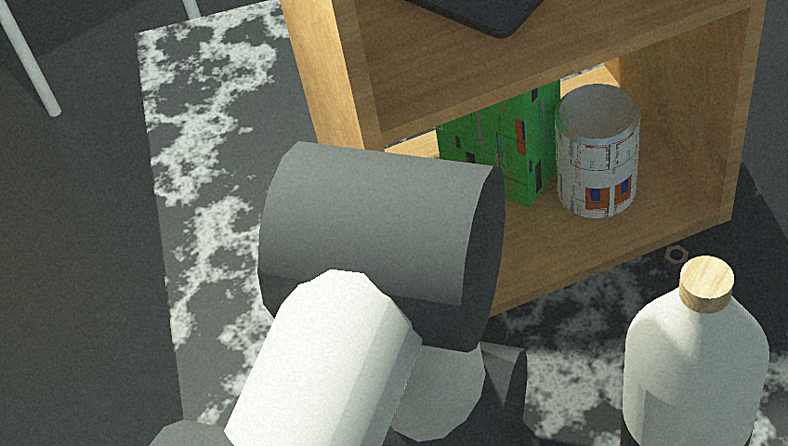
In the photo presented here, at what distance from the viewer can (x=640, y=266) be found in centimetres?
104.7

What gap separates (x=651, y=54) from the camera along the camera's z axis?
3.484ft

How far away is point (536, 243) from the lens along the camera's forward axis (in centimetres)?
106.0

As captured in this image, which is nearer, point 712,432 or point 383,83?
point 712,432

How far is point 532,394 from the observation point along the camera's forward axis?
981mm

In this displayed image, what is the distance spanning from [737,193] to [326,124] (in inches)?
15.67

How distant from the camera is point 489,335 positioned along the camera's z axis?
102.3cm

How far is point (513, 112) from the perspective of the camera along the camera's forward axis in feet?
3.256

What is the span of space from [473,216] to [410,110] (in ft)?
0.764

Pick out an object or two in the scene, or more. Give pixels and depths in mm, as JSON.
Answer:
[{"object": "can", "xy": [597, 150], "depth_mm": 989}, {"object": "bottle", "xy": [693, 364], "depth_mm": 686}]

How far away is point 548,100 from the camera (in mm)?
1021

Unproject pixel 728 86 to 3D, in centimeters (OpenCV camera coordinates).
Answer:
(27.3, -11.1, 93.8)

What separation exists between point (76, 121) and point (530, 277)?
1.742m

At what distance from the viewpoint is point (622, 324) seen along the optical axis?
1.012m

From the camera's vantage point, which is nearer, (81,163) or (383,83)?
(383,83)

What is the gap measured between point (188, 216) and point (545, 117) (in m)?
0.374

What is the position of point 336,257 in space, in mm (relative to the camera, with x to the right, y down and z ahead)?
(-31, 19, 615)

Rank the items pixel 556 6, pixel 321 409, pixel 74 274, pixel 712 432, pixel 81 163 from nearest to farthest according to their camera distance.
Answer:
1. pixel 321 409
2. pixel 712 432
3. pixel 556 6
4. pixel 74 274
5. pixel 81 163
